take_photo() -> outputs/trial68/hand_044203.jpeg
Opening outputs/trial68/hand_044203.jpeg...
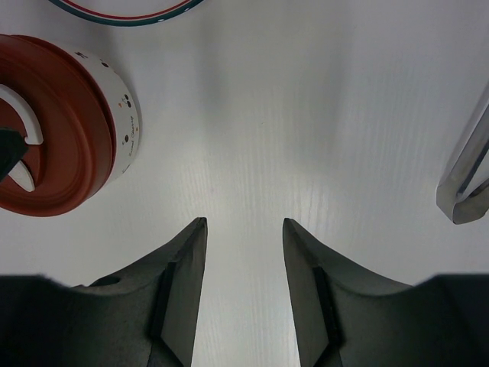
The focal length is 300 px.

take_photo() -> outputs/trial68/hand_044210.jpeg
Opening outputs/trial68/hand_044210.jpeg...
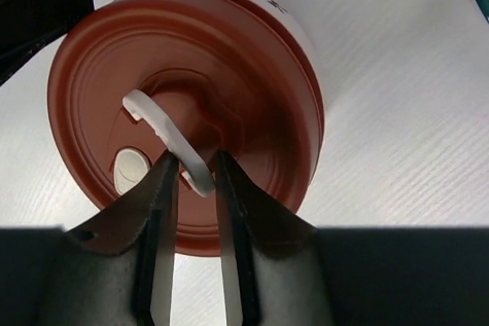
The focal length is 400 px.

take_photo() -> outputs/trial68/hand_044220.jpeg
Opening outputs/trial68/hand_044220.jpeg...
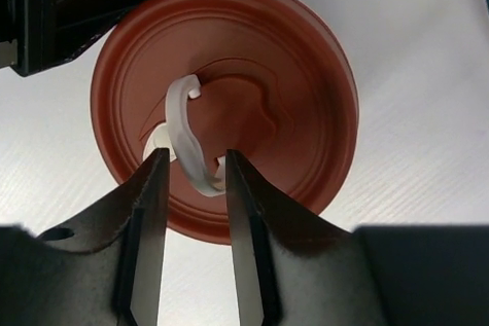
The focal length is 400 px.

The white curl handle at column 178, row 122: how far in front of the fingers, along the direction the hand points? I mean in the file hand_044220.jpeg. 0.008 meters
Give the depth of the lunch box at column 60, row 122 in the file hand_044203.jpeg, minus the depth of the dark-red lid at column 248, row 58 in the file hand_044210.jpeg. 0.042 meters
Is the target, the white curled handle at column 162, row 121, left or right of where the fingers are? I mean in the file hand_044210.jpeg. left
